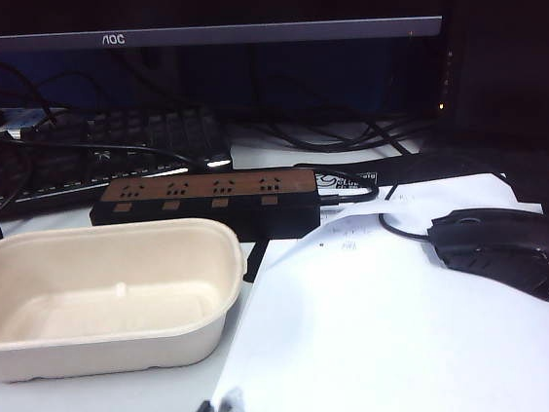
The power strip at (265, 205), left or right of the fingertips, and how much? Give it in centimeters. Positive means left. -1.1
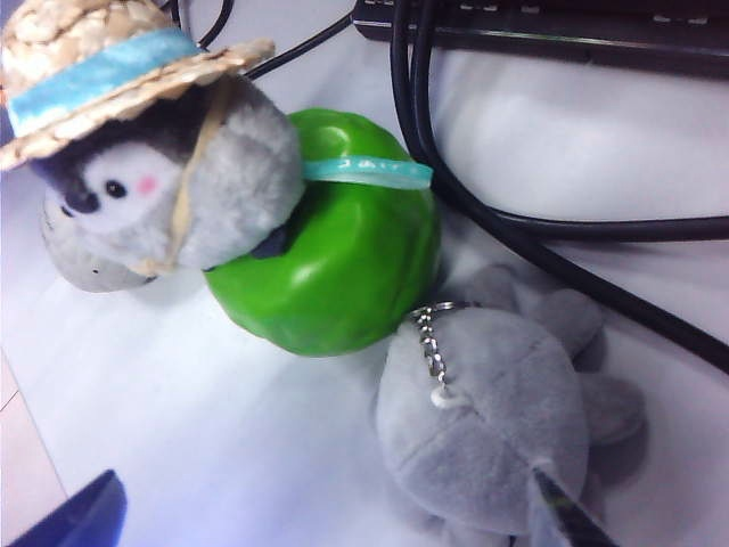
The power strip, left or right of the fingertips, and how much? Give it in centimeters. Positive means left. -10.5
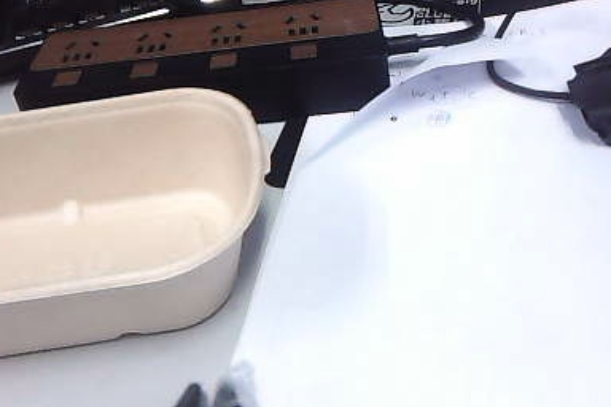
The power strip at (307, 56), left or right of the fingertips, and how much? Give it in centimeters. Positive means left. -1.9
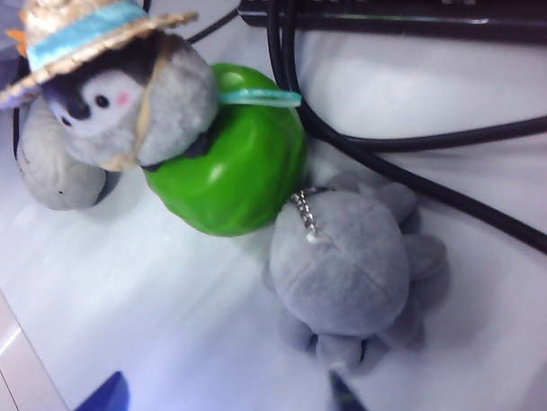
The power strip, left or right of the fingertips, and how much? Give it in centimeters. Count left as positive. -11.5
